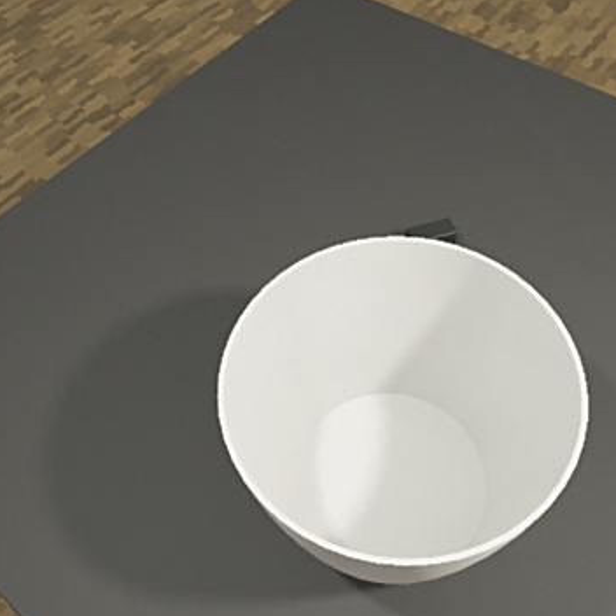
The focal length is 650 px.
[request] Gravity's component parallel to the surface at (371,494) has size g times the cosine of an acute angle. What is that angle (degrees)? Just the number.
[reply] 90
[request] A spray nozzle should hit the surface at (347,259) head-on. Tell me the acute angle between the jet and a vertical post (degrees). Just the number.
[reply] 87
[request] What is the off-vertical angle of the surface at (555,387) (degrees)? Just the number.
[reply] 5
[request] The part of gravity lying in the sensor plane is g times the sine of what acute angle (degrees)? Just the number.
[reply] 35
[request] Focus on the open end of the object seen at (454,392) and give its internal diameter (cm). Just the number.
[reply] 23.4
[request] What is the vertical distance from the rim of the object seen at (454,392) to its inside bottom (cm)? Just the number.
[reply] 19.8
